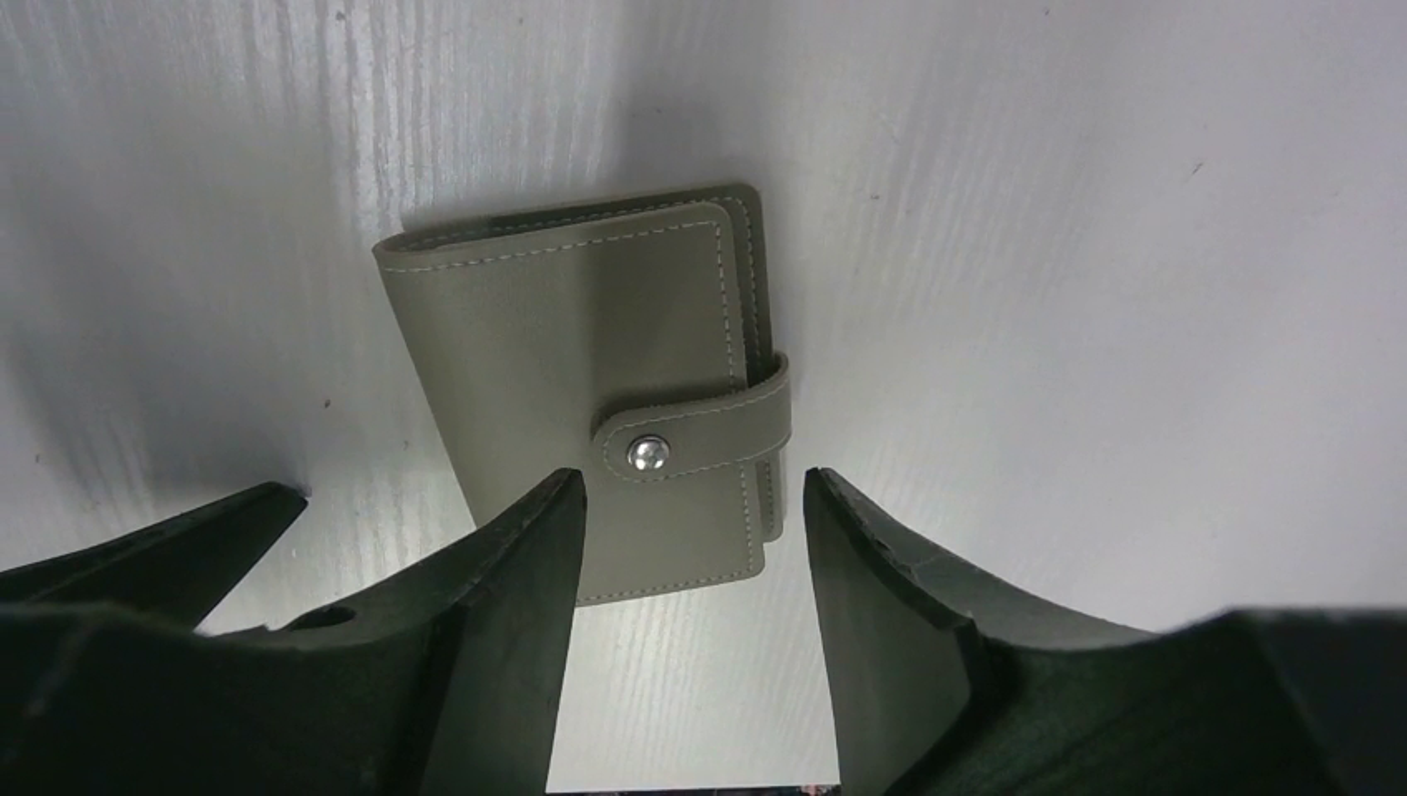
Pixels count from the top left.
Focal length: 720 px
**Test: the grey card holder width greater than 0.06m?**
yes

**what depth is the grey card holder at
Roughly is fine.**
It's 0.15m away.

